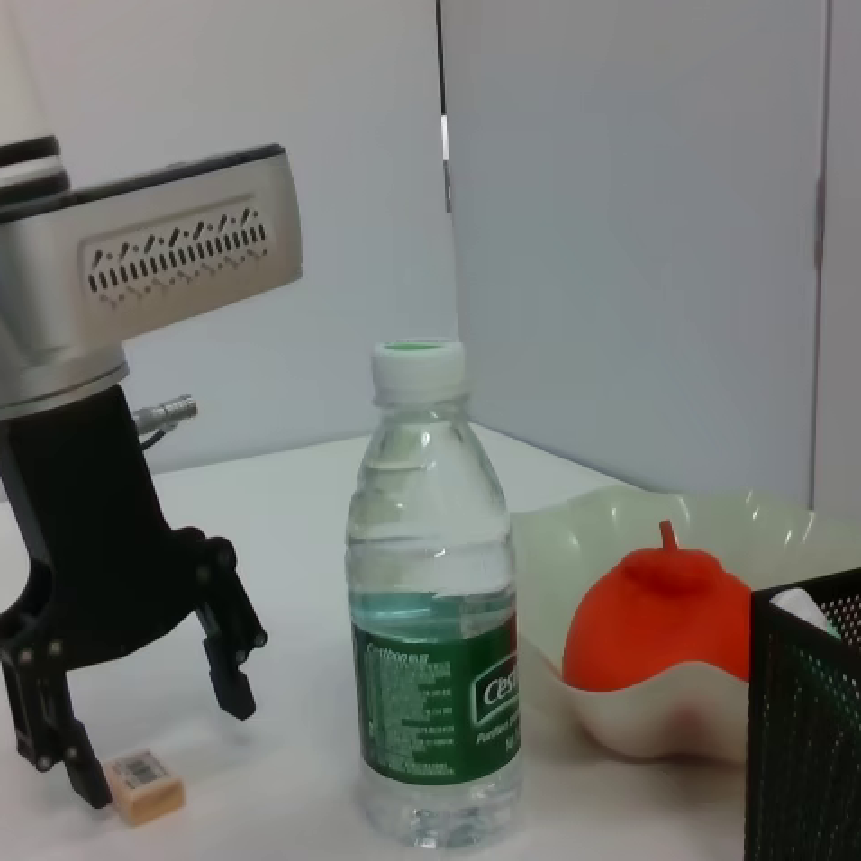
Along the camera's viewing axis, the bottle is 14.3 inches out.
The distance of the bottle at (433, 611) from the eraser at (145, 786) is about 5.6 inches.
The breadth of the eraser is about 1.0 inches.
